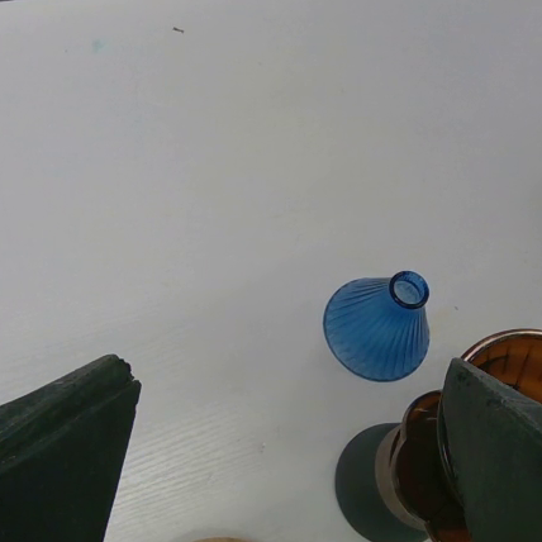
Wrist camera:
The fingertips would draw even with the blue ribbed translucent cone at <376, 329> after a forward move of 0.174 meters.
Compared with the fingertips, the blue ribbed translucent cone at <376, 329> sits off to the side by 0.060 meters right.
